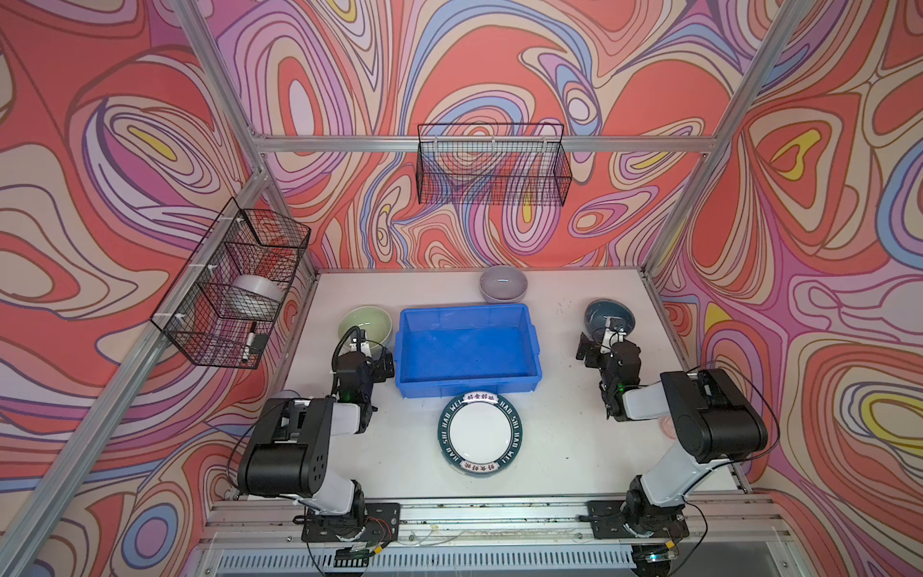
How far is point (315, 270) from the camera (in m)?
1.250
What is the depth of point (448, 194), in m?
1.068
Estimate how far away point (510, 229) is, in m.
1.173
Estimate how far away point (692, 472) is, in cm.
53.9
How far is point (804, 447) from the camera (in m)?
0.696
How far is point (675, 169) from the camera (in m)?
1.010
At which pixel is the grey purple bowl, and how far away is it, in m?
(505, 283), 1.158 m
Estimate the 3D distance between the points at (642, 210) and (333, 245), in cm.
101.6
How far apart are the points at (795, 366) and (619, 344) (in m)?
0.337
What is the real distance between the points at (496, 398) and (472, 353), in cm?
18.1
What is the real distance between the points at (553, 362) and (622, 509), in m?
0.383
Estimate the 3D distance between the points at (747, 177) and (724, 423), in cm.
67.8
